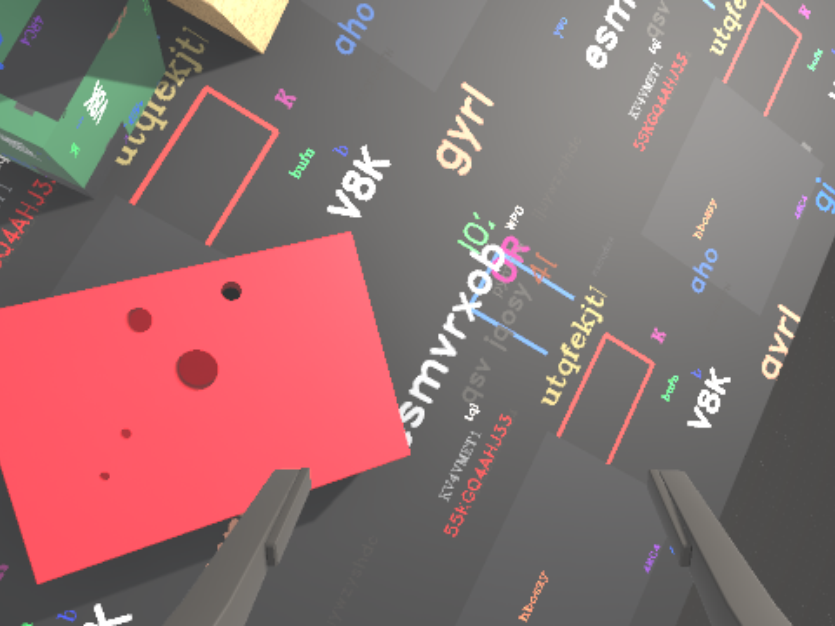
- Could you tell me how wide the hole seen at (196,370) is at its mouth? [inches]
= 0.8
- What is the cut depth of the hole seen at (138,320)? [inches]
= 0.6
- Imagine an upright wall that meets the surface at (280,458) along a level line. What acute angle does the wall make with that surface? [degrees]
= 90
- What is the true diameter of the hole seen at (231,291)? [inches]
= 0.4
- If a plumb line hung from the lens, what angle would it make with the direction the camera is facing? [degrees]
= 15
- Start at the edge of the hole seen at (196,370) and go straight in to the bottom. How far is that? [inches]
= 1.5
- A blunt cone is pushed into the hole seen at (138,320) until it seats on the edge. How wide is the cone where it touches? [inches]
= 0.4
